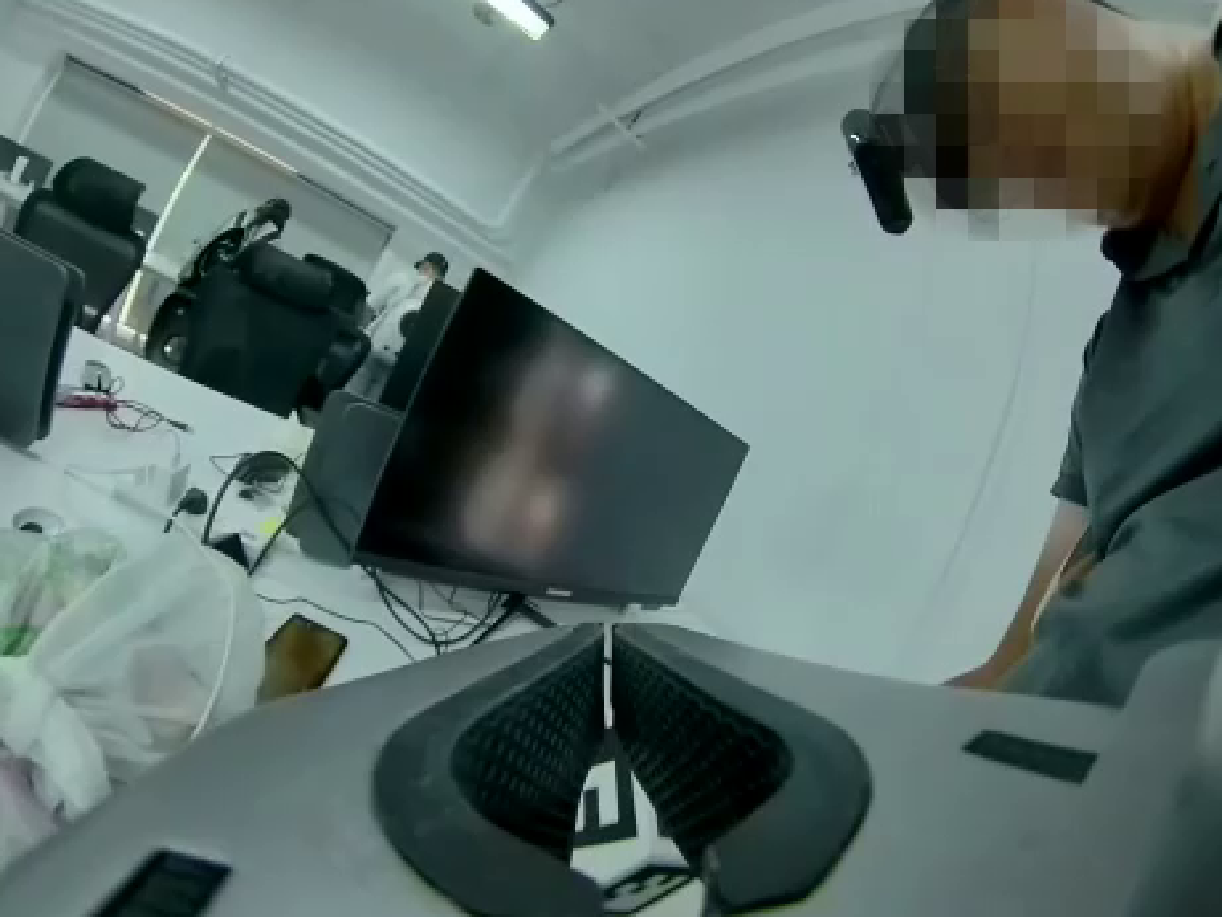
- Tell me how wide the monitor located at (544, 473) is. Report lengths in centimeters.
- 36.1 cm
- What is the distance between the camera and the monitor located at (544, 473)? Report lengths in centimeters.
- 52.1 cm
